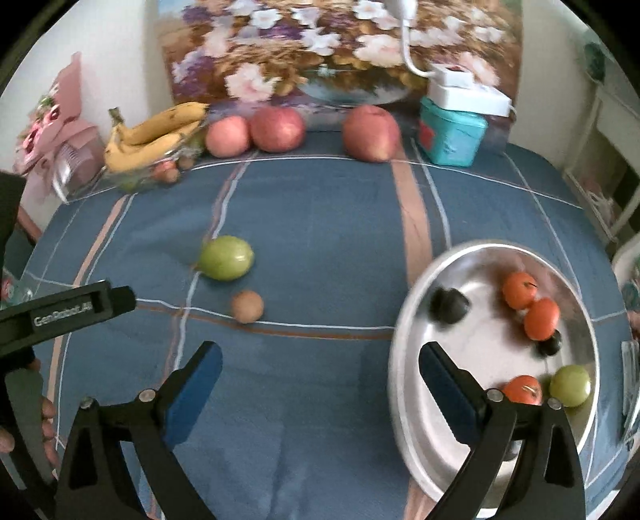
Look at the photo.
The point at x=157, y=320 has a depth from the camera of 19 centimetres.
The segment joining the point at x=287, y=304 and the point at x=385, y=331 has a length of 8 centimetres.
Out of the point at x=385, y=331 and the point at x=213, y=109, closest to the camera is the point at x=385, y=331.
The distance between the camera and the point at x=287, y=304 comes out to 19 centimetres.
